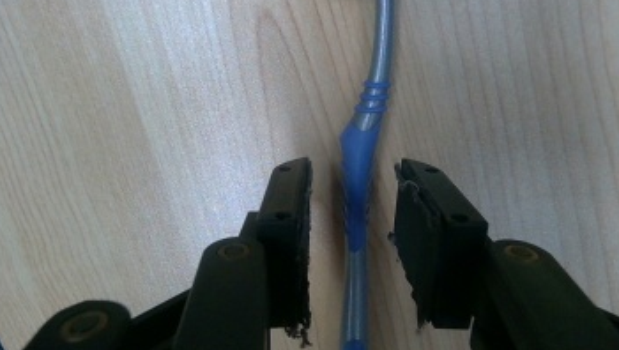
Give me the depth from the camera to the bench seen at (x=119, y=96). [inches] 4.8 inches
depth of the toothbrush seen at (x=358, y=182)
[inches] 4.6 inches
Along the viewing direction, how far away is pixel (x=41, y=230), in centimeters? 13.2 centimeters
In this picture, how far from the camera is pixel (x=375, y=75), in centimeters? 11.2 centimeters
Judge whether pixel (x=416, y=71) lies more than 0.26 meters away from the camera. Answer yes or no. No
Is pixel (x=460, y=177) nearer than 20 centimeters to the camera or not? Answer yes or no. Yes
